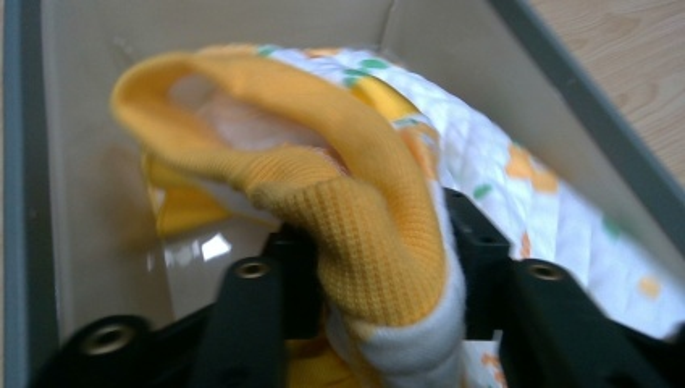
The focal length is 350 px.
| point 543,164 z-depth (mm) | 156 |
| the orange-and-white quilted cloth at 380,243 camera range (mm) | 72 |
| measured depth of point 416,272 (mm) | 72 |
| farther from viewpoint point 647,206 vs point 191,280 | point 191,280 |
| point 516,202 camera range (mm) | 136 |
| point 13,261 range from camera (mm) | 86 |
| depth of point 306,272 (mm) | 79 |
